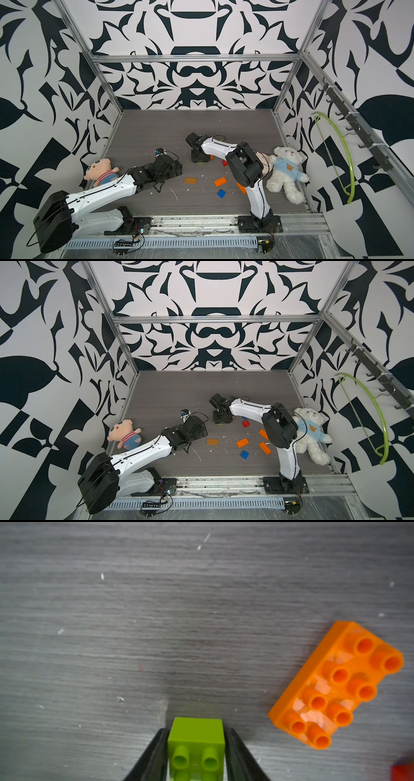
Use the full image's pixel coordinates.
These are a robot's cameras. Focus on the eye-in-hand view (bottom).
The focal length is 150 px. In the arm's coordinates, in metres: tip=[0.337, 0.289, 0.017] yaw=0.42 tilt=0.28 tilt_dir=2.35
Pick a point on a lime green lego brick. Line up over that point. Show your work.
Lime green lego brick: pixel (196, 737)
Spot straight below the gripper: (202, 734)
Gap right in the image ≈ -0.003 m
Gap up in the image ≈ 0.009 m, ignoring height (the point only appears below the landing spot because of the viewpoint)
Image right, in the arm's axes = (cos(yaw), sin(yaw)) = (cos(0.42), sin(0.42)) = (0.913, 0.408)
Image up, in the arm's axes = (-sin(yaw), cos(yaw)) = (-0.408, 0.913)
Move = gap right * image right + gap up * image up = -0.003 * (0.913, 0.408) + 0.009 * (-0.408, 0.913) = (-0.006, 0.007) m
Goal = tip + move = (0.337, 0.289) + (-0.006, 0.007) = (0.331, 0.296) m
Length of the move = sqrt((-0.006)^2 + 0.007^2) = 0.009 m
Lined up already (within 0.02 m)? 0.009 < 0.02, so yes
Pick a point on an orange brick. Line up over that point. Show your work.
Orange brick: pixel (336, 685)
Spot straight below the gripper: (202, 734)
Gap right in the image ≈ 0.070 m
Gap up in the image ≈ 0.038 m
Image right, in the arm's axes = (cos(yaw), sin(yaw)) = (cos(0.42), sin(0.42)) = (0.913, 0.408)
Image up, in the arm's axes = (-sin(yaw), cos(yaw)) = (-0.408, 0.913)
Move = gap right * image right + gap up * image up = 0.070 * (0.913, 0.408) + 0.038 * (-0.408, 0.913) = (0.048, 0.063) m
Goal = tip + move = (0.337, 0.289) + (0.048, 0.063) = (0.385, 0.352) m
Length of the move = sqrt(0.048^2 + 0.063^2) = 0.079 m
Lined up already (within 0.02 m)? 0.079 >= 0.02, so no
